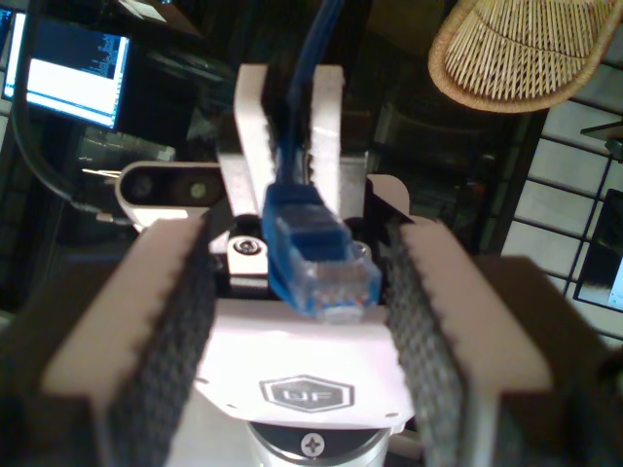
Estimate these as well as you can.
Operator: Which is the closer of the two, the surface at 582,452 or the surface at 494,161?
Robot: the surface at 582,452
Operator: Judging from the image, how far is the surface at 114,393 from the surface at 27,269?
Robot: about 2.79m
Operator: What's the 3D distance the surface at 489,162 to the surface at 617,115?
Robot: about 0.50m
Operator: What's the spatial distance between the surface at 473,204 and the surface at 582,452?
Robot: about 2.54m
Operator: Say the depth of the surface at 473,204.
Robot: about 2.51m
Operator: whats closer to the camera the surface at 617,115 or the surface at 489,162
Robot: the surface at 617,115
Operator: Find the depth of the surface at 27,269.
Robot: about 2.58m
